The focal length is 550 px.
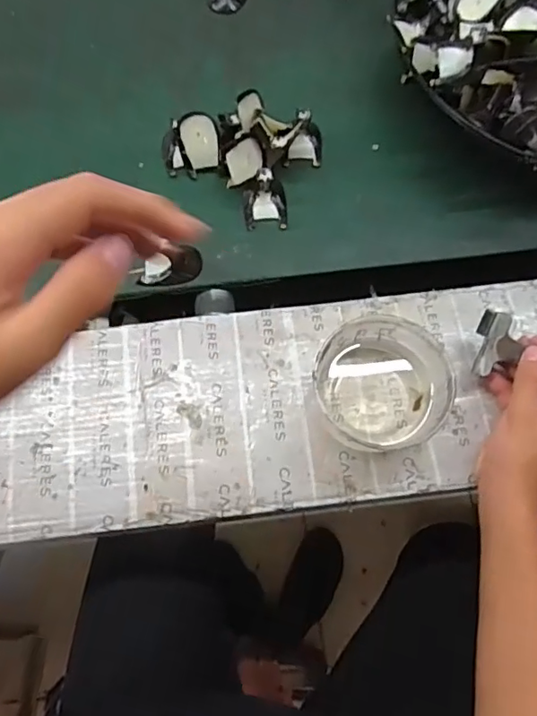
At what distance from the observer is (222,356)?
539mm

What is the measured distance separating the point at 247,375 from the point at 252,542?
883 millimetres

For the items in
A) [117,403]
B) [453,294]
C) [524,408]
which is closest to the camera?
[524,408]

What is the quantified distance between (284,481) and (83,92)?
0.563 m

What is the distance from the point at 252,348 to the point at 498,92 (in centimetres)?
36.8

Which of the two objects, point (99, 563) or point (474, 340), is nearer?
point (474, 340)

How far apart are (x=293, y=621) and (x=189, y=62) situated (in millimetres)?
1059

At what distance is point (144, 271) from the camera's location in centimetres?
58.6

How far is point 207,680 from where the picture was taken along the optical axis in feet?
1.769

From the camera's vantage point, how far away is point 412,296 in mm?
573

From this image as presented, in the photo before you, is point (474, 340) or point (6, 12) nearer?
point (474, 340)

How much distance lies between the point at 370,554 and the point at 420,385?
0.879 metres

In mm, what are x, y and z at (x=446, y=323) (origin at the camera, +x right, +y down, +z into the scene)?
(178, -34, 556)

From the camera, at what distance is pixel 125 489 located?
1.612 ft

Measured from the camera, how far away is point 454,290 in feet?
1.891

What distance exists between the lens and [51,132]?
66.8 centimetres

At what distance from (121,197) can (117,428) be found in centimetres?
33.5

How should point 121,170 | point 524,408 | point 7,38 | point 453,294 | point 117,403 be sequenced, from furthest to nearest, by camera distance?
point 7,38
point 121,170
point 453,294
point 117,403
point 524,408

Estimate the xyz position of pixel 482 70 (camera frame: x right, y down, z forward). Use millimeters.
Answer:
(215, -290, 562)

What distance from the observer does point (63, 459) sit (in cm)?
50.0

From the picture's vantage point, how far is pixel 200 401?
521 millimetres

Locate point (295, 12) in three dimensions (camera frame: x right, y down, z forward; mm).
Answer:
(36, -475, 757)

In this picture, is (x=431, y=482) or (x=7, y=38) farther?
(x=7, y=38)
